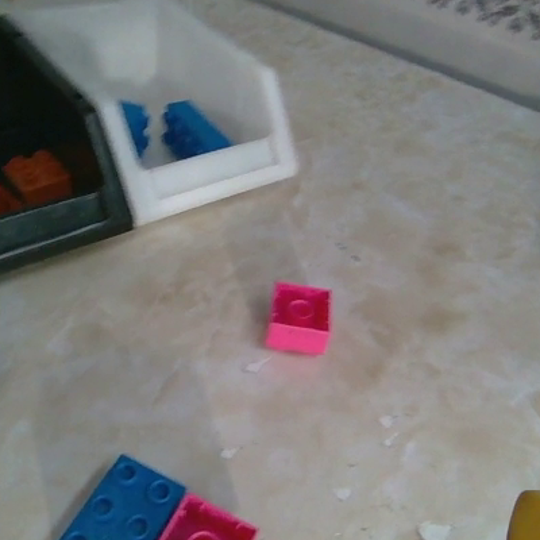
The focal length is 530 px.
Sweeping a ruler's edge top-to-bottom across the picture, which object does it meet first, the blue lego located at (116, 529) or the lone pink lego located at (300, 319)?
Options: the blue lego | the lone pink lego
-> the lone pink lego
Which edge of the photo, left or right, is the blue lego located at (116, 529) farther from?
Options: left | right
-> right
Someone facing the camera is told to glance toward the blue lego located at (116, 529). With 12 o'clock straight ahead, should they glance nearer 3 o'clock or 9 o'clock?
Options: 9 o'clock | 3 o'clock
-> 3 o'clock
